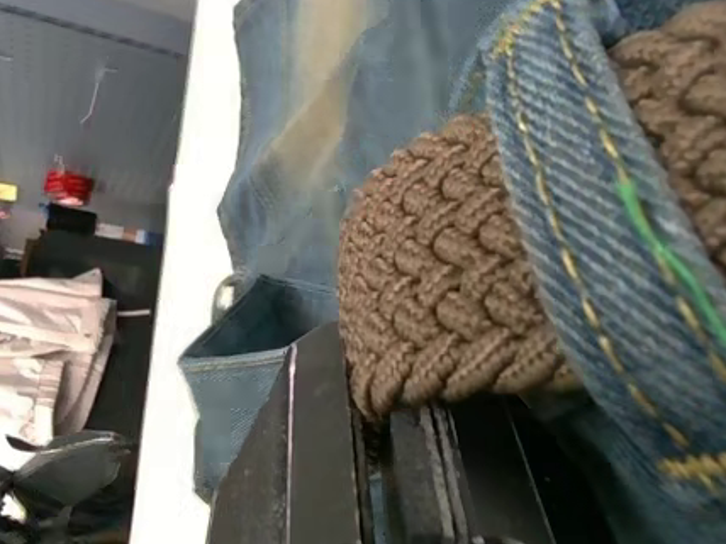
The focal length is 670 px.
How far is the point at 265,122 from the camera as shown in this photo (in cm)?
43.6

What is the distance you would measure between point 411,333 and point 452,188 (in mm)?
16

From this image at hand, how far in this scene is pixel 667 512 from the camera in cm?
6.5

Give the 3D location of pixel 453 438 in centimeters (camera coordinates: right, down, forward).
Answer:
(0.9, 1.6, 6.4)

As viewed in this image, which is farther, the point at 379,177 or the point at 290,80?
the point at 290,80

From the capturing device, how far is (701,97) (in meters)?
0.060

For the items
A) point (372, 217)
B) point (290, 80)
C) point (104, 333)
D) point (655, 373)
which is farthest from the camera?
point (104, 333)

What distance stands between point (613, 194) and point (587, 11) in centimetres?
2.1

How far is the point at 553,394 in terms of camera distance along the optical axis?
65 millimetres

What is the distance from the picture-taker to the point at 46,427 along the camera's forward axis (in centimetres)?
113.6

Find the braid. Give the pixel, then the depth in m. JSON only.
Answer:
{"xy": [474, 265], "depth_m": 0.067}

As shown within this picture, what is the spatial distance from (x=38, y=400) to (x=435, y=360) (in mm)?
1255

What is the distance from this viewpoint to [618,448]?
0.215ft

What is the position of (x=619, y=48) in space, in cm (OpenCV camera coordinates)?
(2.5, -2.2, 6.5)

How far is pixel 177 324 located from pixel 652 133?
611 millimetres

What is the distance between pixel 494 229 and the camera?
6.7 centimetres

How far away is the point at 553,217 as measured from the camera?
62 millimetres

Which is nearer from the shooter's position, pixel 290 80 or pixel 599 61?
pixel 599 61
